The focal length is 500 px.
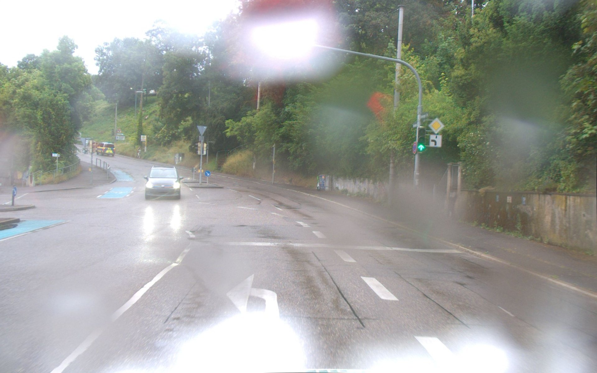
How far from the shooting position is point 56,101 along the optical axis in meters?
40.9

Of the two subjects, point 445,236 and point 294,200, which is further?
point 294,200

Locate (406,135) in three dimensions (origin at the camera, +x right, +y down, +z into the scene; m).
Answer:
(4.41, -1.94, 21.46)

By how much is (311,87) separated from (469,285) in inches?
1146

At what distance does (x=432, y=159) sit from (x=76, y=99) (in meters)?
33.9

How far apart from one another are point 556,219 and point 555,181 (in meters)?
1.00

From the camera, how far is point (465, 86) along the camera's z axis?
1826 cm

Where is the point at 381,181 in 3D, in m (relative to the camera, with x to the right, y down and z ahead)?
(4.24, -0.10, 27.33)

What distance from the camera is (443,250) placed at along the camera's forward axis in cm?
1195

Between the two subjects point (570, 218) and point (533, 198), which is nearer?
point (570, 218)

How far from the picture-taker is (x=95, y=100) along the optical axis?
45.5m

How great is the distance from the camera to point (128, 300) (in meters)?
6.25

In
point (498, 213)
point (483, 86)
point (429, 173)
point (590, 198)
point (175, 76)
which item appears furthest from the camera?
point (175, 76)

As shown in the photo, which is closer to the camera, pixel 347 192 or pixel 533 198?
pixel 533 198

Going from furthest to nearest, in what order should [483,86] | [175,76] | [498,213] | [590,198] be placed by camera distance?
[175,76] > [483,86] > [498,213] > [590,198]

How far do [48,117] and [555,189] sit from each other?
3863 centimetres

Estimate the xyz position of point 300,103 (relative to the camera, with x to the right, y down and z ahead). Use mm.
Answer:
(-216, -6102, 39915)

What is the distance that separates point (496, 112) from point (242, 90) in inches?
1887

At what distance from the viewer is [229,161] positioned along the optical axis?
54.6 m

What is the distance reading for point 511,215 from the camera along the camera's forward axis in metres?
14.9

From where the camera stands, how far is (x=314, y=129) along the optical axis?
35.7 metres

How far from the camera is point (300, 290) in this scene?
7048 mm

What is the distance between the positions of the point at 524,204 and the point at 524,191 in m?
0.36
